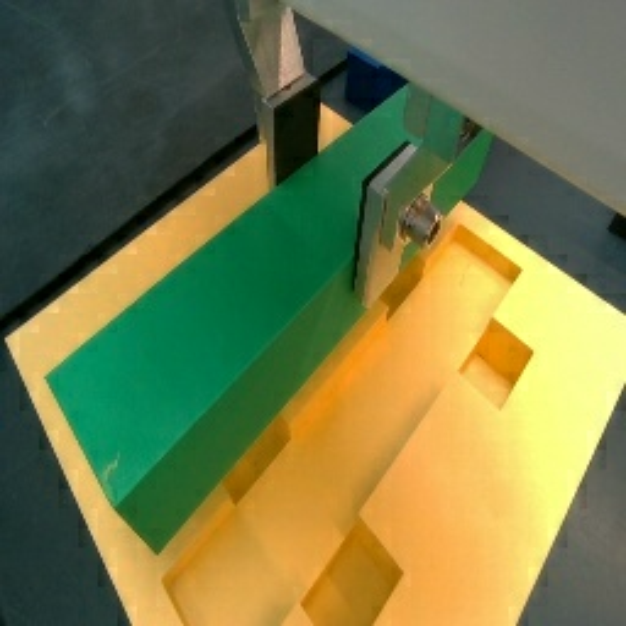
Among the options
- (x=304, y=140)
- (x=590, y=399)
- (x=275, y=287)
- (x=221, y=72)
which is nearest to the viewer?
(x=275, y=287)

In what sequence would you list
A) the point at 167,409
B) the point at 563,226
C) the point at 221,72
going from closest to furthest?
the point at 167,409 < the point at 563,226 < the point at 221,72

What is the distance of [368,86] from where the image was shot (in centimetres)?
36.3

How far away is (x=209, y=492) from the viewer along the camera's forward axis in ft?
0.395

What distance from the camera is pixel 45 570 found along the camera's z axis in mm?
193

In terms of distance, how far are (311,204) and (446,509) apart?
0.104 meters

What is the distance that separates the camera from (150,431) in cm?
9.6

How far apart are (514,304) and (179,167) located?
0.871 feet

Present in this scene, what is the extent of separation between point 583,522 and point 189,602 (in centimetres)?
19.6

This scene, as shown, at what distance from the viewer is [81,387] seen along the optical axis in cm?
10.0

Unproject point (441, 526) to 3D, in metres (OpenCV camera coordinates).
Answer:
(0.053, 0.062, 0.148)

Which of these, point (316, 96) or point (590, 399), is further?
point (590, 399)

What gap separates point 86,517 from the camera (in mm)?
154

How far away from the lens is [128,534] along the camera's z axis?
0.151 meters

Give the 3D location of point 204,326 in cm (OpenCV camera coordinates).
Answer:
(-2.9, 0.2, 11.1)

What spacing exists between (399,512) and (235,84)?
309mm

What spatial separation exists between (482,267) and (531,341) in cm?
4.7

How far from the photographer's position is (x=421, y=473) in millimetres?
158

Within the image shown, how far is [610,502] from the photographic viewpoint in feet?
0.659

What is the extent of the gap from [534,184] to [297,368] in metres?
0.290

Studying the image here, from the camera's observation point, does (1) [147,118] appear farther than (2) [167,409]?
Yes

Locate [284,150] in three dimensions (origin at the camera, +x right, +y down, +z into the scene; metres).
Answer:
(-0.007, -0.044, 0.137)

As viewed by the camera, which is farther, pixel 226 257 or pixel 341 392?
pixel 341 392
